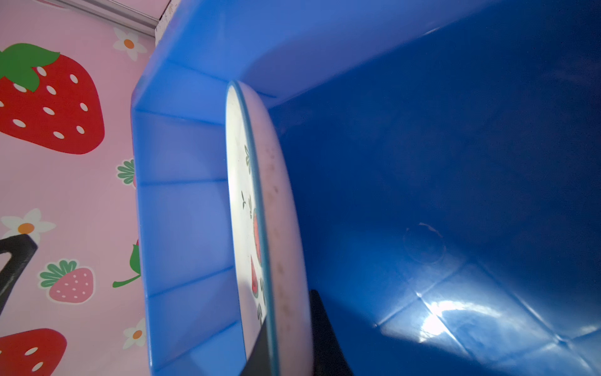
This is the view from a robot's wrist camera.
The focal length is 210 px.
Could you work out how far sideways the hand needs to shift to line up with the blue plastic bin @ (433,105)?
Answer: right by 7.2 centimetres
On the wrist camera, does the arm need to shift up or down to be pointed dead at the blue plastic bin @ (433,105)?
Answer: up
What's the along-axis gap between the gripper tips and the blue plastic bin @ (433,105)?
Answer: around 5.3 centimetres
